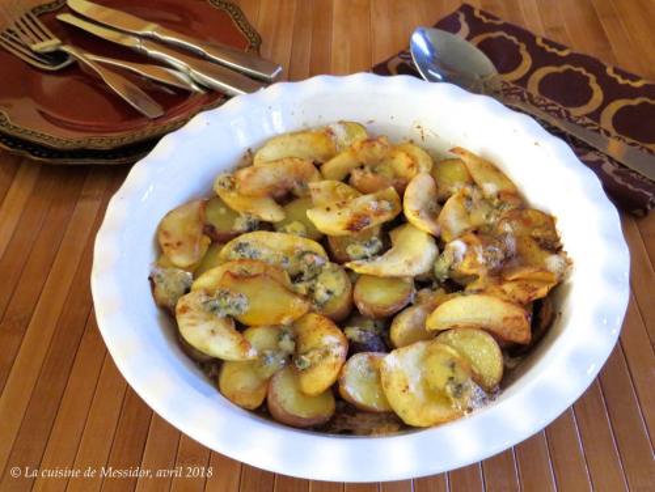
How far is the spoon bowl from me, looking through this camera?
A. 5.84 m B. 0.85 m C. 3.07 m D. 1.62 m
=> B
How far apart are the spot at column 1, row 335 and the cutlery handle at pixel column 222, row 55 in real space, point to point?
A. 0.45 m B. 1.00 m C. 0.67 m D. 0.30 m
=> D
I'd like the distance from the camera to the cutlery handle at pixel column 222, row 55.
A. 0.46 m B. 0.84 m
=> B
